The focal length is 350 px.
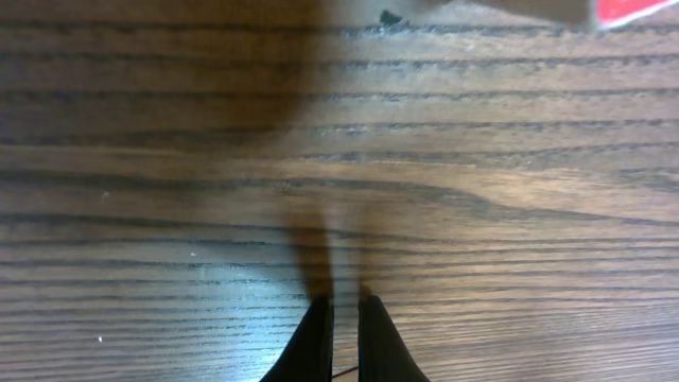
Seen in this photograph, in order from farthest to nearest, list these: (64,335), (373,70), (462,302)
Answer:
(462,302)
(64,335)
(373,70)

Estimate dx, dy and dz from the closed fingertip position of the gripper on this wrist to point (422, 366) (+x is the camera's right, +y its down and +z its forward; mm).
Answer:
(32, 31, 32)

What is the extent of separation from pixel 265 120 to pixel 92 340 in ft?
0.246

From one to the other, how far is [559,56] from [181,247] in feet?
0.287

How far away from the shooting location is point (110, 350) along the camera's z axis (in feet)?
0.297

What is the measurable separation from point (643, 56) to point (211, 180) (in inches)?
3.60

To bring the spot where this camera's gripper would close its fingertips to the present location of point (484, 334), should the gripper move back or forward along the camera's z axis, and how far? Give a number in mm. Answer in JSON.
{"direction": "forward", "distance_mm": 28}

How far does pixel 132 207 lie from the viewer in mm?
68

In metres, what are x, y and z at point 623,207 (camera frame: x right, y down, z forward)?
(0.080, 0.004, 0.097)

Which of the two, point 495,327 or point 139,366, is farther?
point 495,327

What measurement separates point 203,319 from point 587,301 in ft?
0.426

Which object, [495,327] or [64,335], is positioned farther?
[495,327]

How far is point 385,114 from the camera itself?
0.067 metres

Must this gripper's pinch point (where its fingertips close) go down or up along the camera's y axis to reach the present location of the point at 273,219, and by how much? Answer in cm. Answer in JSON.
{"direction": "up", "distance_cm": 2.8}

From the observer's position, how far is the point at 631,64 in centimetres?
7.1

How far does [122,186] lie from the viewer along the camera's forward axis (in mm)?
65

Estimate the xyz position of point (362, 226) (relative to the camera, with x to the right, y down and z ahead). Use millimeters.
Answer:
(5, 8, 82)

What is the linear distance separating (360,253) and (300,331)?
24mm

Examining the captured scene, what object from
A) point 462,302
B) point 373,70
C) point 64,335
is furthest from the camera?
point 462,302

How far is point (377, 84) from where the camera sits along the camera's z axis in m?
0.063

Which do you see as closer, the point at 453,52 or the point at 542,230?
the point at 453,52

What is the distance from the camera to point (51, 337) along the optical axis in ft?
0.276

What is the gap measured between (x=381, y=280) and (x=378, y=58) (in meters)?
0.059

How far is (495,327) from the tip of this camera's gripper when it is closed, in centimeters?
6.3

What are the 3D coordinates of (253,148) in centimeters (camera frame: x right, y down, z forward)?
(-1.7, -0.8, 6.6)

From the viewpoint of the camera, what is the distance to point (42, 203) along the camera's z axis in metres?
0.064

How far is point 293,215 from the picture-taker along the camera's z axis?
0.076 meters
